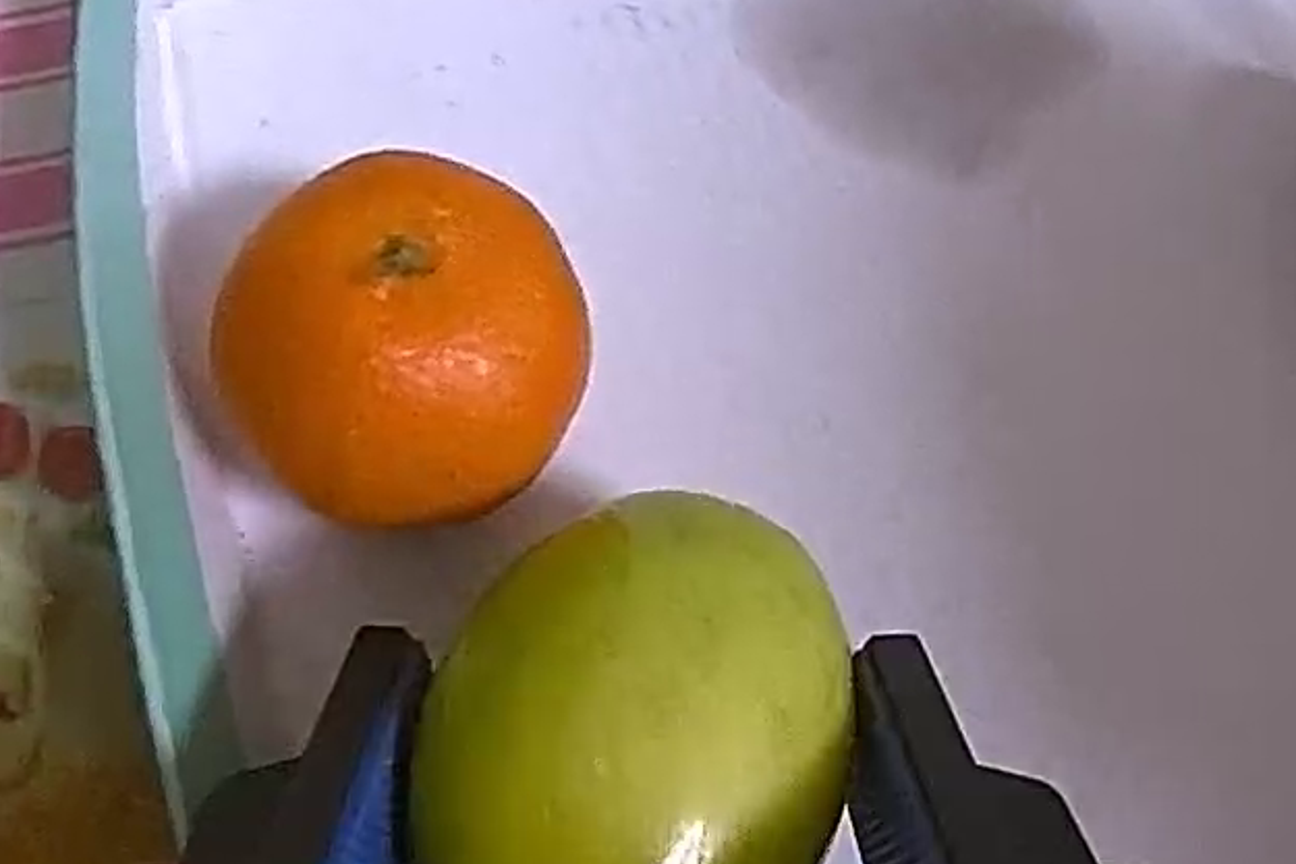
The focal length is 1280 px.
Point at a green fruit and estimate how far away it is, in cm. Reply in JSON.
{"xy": [641, 705], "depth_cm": 9.5}
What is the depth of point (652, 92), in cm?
16.8
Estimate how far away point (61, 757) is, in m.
0.123
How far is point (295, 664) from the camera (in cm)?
12.9
